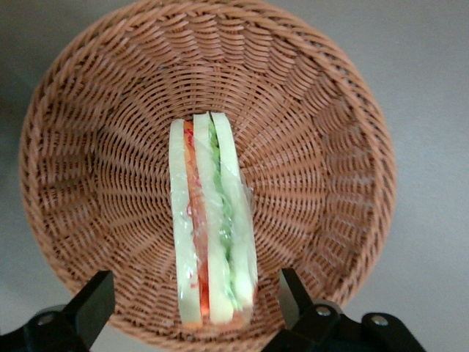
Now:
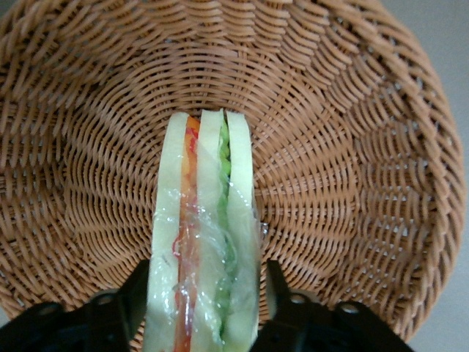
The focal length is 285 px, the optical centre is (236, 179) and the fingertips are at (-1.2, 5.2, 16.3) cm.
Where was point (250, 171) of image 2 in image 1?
[233, 152]
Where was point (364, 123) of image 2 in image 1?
[315, 105]
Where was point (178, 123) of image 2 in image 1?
[177, 127]
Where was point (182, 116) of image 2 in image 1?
[180, 122]
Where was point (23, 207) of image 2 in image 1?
[71, 211]
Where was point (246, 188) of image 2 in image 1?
[233, 164]
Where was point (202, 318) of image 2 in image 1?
[214, 253]
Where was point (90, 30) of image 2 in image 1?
[104, 71]
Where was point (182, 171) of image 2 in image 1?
[185, 159]
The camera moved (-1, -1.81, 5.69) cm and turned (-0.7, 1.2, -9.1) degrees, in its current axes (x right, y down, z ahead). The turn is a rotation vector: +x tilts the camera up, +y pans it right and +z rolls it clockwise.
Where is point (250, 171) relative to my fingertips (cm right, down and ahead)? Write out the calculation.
Match in image 1: (233, 152)
Lens distortion: small
Without the rotation = (233, 152) rotated by (0.7, -1.2, 9.1) degrees = (232, 148)
Parallax in y = 148 − 171 = -23 px
Pixels from centre = 148 − 179 = -31 px
Depth = (focal length × move down − pixels from centre × move ahead) / parallax = (285 × (-1.81) − (-31) × 5.69) / (-23) = (-515.85 − (-176.39)) / (-23) = -339.46 / (-23) = 14.8 cm
Right of the camera = (x − centre x) × depth / focal length = (250 − 236) × 14.8 / 285 = 0.7 cm
Down from the camera = (y − centre y) × depth / focal length = (171 − 179) × 14.8 / 285 = -0.4 cm
From the fingertips = (right, down, depth) − fingertips = (0.7, -0.4, 14.8) − (-1.2, 5.2, 16.3) = (1.9, -5.6, -1.5) cm
Between the fingers? no
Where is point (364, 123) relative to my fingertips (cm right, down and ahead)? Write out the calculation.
Match in image 1: (315, 105)
Lens distortion: small
Without the rotation = (315, 105) rotated by (0.7, -1.2, 9.1) degrees = (320, 115)
Parallax in x = 320 − 364 = -44 px
Pixels from centre = 320 − 236 = 84 px
Depth = (focal length × move right − pixels from centre × move ahead) / parallax = (285 × (-1) − 84 × 5.69) / (-44) = (-285 − 477.96) / (-44) = -762.96 / (-44) = 17.3 cm
Right of the camera = (x − centre x) × depth / focal length = (364 − 236) × 17.3 / 285 = 7.8 cm
Down from the camera = (y − centre y) × depth / focal length = (123 − 179) × 17.3 / 285 = -3.4 cm
From the fingertips = (right, down, depth) − fingertips = (7.8, -3.4, 17.3) − (-1.2, 5.2, 16.3) = (9.0, -8.6, 1.0) cm
Between the fingers? no
